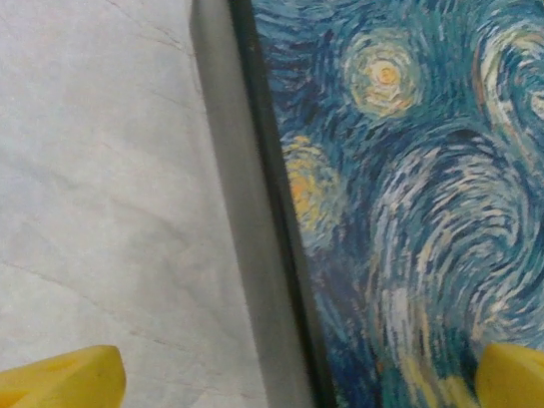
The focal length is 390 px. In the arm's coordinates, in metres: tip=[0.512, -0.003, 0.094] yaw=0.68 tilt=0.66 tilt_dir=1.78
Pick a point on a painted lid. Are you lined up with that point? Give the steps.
Painted lid: pixel (432, 198)
Going straight down, the gripper lands at: (301, 366)
Error right in the picture ≈ 0.029 m
Error up in the picture ≈ 0.039 m
Picture right, in the arm's axes = (cos(yaw), sin(yaw)) = (cos(0.68), sin(0.68)) = (0.778, 0.629)
Picture up, in the arm's axes = (-sin(yaw), cos(yaw)) = (-0.629, 0.778)
Move = error right × picture right + error up × picture up = 0.029 × (0.778, 0.629) + 0.039 × (-0.629, 0.778) = (-0.002, 0.049) m
Goal = tip + move = (0.512, -0.003) + (-0.002, 0.049) = (0.510, 0.046) m
Length of the move = √((-0.002)² + 0.049²) = 0.049 m
Lined up (within 0.02 m)? 0.049 ≥ 0.02, so no
